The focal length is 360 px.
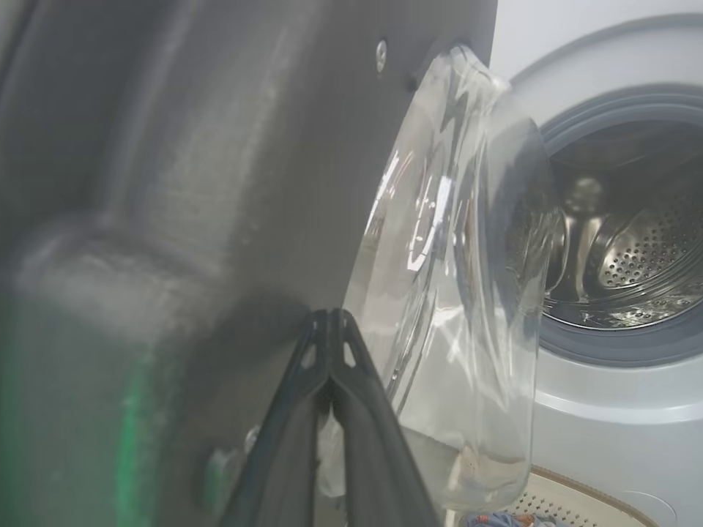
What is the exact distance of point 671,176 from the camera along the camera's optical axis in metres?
0.63

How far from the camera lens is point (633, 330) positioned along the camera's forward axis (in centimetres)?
46.8

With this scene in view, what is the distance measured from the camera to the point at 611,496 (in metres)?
0.48

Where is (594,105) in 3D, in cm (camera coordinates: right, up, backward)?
(26.0, 16.9, -39.4)

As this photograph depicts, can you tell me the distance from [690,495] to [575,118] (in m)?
0.53

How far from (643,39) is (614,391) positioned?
0.42m

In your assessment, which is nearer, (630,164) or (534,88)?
(534,88)

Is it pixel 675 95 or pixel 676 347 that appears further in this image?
pixel 676 347

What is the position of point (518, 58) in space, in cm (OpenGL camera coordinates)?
(17.6, 21.6, -39.1)

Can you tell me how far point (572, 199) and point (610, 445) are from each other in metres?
0.46

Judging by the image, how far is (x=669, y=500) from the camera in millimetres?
483

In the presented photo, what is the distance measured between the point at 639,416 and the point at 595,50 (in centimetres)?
45.3

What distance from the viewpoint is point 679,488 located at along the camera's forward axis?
47.1 centimetres

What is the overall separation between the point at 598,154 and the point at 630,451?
499mm

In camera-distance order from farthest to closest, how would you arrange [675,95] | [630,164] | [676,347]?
[630,164] → [676,347] → [675,95]

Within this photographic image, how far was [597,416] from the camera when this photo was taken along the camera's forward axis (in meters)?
0.49

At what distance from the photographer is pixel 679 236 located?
0.65 m

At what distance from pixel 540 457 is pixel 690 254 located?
0.46 metres

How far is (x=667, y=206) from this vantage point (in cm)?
64.7

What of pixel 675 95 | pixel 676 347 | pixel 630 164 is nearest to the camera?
pixel 675 95

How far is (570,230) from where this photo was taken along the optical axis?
73.7cm

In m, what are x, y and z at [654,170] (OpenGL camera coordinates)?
(0.526, 0.163, -0.636)

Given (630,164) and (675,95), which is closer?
(675,95)
